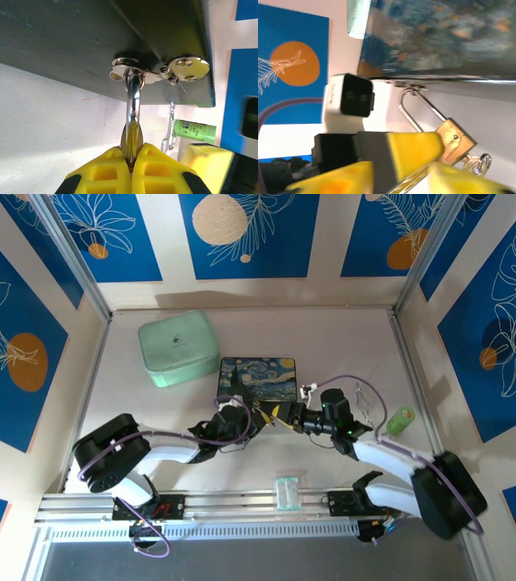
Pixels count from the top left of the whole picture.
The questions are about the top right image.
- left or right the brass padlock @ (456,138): Right
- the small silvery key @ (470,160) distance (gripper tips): 5 centimeters
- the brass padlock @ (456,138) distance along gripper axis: 3 centimeters
